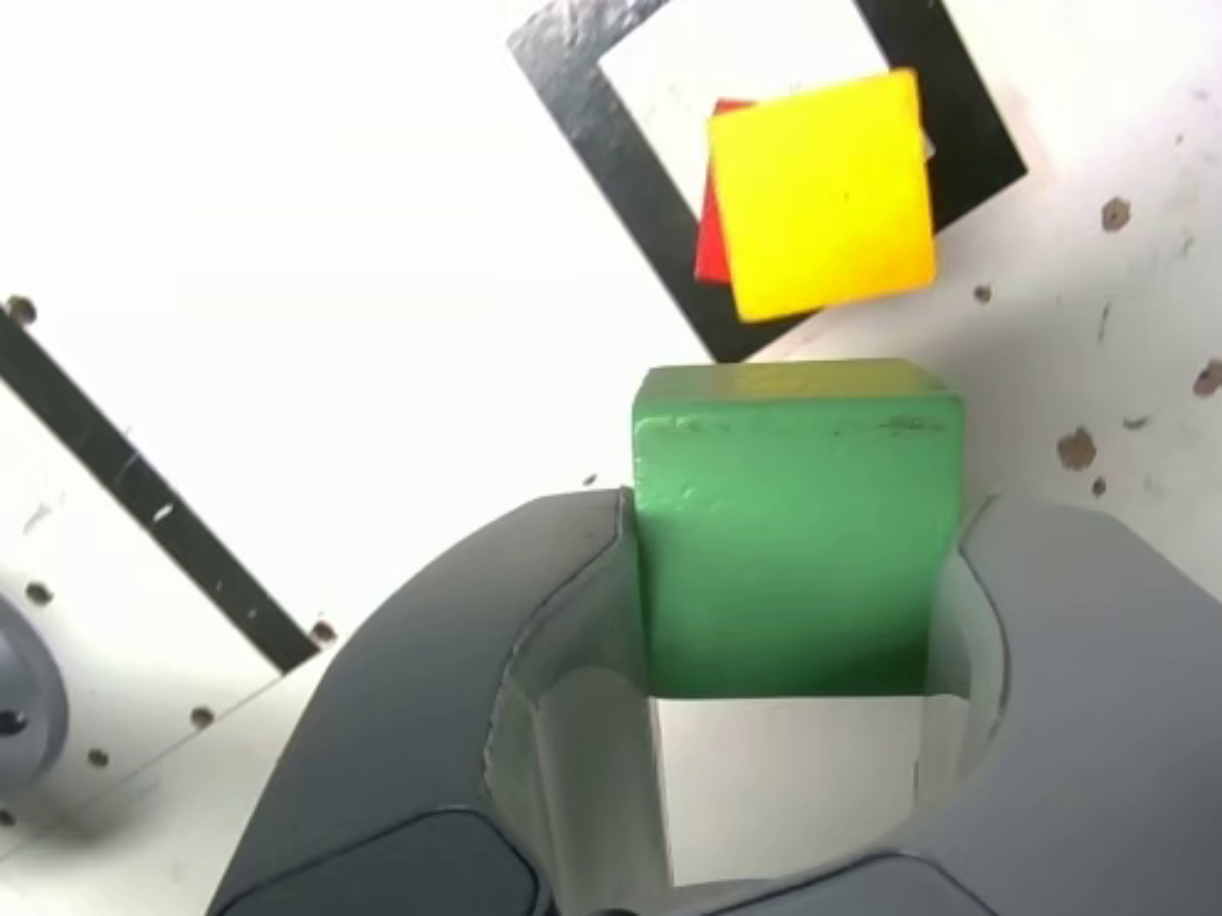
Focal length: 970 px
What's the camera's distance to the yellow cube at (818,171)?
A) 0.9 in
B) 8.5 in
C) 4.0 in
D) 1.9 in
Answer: B
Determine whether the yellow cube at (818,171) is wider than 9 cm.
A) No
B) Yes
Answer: A
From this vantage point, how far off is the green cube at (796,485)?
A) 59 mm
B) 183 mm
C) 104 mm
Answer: C
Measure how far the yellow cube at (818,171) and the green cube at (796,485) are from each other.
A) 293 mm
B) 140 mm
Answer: B
